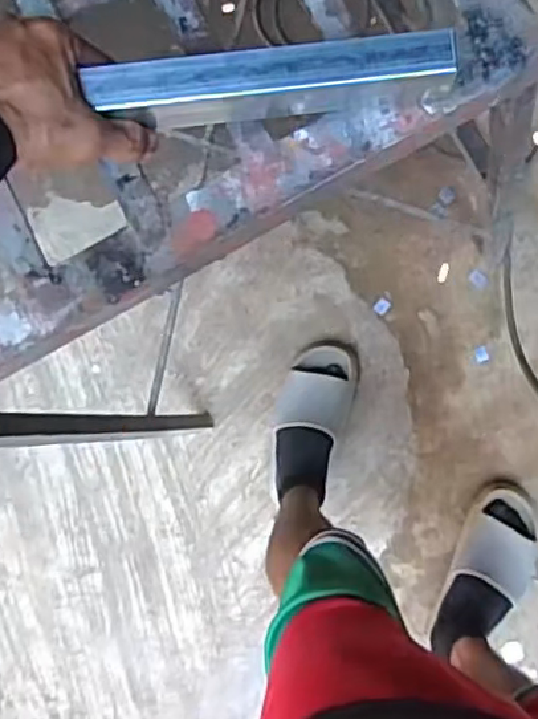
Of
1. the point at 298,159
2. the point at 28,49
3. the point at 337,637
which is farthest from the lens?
the point at 337,637

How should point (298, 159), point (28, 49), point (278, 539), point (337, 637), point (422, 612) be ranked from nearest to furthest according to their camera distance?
point (28, 49) < point (298, 159) < point (337, 637) < point (278, 539) < point (422, 612)

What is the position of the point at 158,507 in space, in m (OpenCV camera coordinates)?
(-0.178, 0.237, 1.396)

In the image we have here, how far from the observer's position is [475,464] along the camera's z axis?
1302 millimetres

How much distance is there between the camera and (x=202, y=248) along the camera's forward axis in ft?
1.667

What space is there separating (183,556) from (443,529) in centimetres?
42.3

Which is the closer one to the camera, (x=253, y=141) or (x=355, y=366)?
(x=253, y=141)

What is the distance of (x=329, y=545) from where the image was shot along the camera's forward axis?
32.27 inches

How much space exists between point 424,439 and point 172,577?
18.36 inches

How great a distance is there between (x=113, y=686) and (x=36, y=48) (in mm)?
1194

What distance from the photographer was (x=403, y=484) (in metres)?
1.322

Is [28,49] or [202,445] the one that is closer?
[28,49]

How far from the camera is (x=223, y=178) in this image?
50.3 centimetres

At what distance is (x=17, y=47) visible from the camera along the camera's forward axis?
1.352 feet

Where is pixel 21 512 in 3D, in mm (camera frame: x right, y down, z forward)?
(-405, 247, 1424)

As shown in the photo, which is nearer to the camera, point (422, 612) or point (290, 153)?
point (290, 153)

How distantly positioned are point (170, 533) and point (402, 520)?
38.0 centimetres

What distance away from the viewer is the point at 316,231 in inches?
52.98

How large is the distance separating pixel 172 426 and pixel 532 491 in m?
0.562

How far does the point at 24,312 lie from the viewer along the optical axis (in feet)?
1.722

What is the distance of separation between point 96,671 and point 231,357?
0.544 meters

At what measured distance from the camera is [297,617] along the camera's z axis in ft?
2.427

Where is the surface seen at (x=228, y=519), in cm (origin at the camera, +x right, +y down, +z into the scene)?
(-6.2, 25.5, 137.8)
